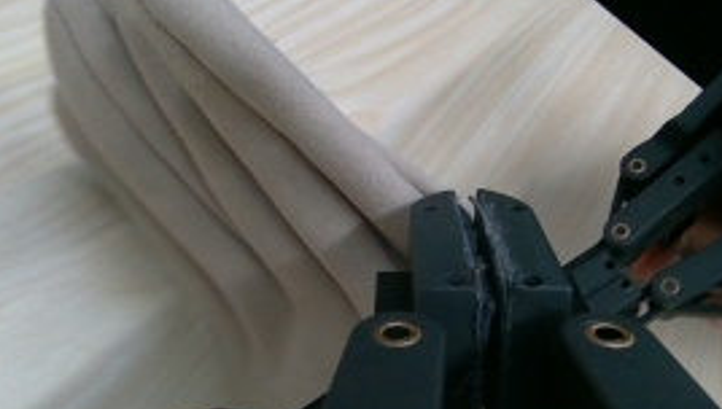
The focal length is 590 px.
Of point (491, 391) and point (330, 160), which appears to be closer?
point (491, 391)

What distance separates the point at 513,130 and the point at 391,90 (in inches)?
2.34

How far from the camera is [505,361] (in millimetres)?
78

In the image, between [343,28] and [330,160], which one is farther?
[343,28]

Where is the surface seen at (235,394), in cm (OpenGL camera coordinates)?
(-3.1, -4.8, -15.1)

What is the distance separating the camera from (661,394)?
58 mm

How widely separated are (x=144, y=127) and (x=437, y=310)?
0.104 metres

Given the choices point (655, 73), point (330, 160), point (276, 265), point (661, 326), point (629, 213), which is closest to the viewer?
point (330, 160)

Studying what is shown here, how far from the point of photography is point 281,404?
5.81 inches

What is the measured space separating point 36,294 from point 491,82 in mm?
202

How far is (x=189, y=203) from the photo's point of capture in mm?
156

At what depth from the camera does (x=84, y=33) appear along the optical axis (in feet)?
0.503

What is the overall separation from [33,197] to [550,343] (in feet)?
0.463

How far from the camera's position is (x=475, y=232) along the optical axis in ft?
0.323

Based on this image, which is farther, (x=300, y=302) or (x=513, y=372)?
(x=300, y=302)

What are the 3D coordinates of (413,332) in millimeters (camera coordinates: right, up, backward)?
(7, -16, -73)

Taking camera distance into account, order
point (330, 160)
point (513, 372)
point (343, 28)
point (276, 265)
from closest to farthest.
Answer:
1. point (513, 372)
2. point (330, 160)
3. point (276, 265)
4. point (343, 28)

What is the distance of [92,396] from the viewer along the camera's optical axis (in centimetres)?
14.0

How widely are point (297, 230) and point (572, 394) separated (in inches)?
3.05

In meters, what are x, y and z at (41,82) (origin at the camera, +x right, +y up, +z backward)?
(-0.094, 0.036, -0.181)

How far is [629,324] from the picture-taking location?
0.233ft

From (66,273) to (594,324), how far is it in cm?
13.1

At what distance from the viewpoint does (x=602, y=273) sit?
0.167 meters
